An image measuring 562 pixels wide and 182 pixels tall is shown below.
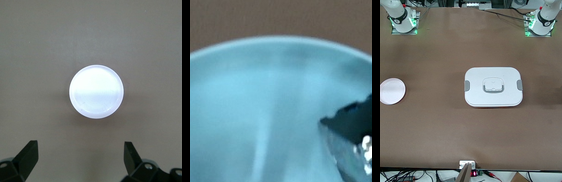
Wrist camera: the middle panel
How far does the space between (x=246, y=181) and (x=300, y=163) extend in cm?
2.6

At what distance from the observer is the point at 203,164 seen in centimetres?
15.6

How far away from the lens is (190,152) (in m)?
0.153

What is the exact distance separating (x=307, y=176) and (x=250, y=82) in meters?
0.054

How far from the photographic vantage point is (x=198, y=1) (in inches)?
5.66

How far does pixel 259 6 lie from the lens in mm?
151

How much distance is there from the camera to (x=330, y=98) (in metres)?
0.163

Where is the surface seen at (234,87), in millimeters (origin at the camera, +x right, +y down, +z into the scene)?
(-20, -2, 151)

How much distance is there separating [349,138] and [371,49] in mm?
46

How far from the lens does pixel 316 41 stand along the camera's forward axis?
0.142m

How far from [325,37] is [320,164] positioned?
2.30 inches

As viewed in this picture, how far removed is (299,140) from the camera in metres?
0.165

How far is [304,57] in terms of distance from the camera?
0.493 ft

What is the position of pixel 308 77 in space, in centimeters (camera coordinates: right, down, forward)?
(1.1, -0.6, 15.7)

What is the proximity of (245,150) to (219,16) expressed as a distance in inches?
2.35

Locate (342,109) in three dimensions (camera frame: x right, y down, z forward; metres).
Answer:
(0.027, 0.008, 0.163)

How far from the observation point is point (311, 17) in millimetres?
158
